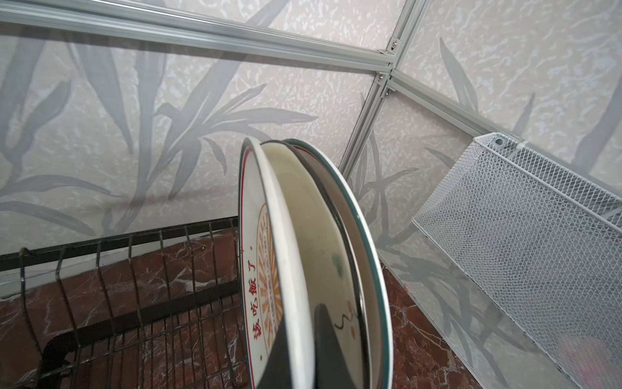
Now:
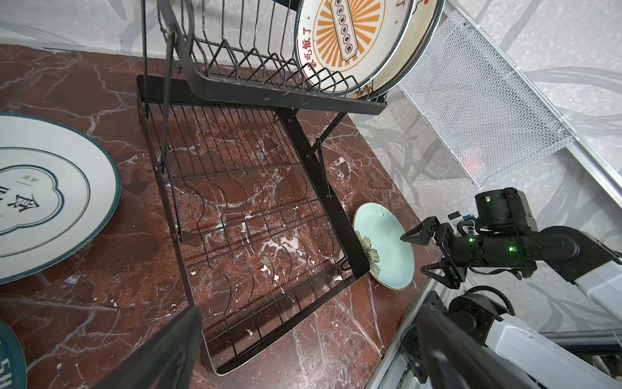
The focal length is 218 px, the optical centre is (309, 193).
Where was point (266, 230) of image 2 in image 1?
out of view
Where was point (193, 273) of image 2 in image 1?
out of view
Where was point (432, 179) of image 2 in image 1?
[517, 347]
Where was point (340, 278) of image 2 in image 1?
out of view
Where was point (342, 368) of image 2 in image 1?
out of view
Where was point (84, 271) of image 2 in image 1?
out of view
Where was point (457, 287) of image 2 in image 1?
out of view
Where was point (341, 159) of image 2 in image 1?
hidden
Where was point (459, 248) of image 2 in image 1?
out of view
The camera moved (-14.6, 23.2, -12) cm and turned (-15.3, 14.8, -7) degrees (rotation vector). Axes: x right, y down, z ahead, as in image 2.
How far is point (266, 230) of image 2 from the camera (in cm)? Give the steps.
Same point in image 1: out of view, so can't triangulate
Depth ≈ 40.5 cm
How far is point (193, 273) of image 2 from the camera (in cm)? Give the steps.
Same point in image 1: out of view, so can't triangulate
Depth ≈ 31.4 cm
